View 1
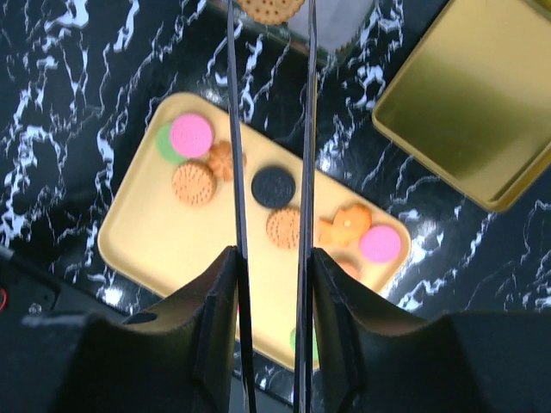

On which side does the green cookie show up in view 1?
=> Left
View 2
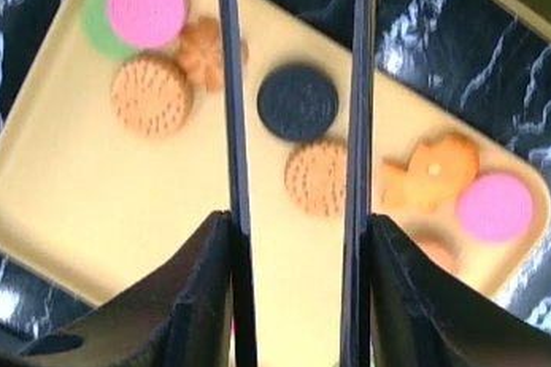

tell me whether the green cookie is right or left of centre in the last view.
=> Left
